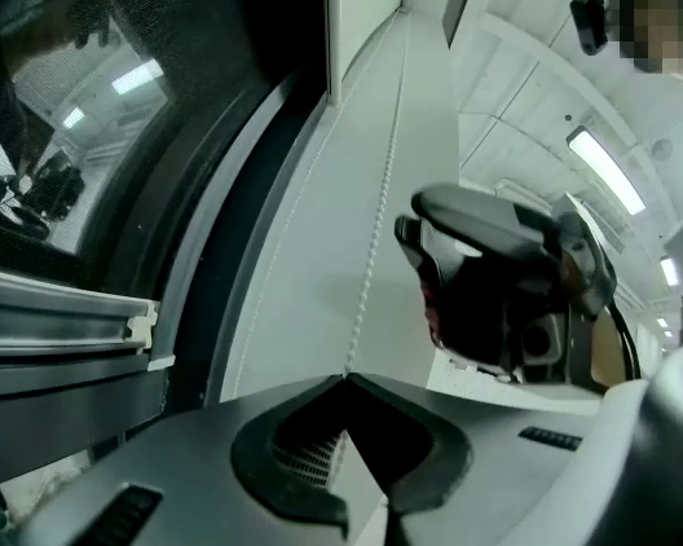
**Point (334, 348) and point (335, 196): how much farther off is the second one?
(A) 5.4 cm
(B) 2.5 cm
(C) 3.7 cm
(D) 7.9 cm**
(C) 3.7 cm

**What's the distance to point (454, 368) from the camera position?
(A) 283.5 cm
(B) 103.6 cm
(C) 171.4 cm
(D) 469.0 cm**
(C) 171.4 cm

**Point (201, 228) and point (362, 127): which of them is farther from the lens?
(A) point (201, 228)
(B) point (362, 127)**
(B) point (362, 127)

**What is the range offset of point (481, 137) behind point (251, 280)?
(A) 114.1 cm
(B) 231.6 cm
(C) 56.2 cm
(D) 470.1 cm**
(A) 114.1 cm

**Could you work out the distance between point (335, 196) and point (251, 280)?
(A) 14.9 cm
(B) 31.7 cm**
(A) 14.9 cm

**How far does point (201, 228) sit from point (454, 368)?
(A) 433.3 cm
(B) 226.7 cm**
(B) 226.7 cm

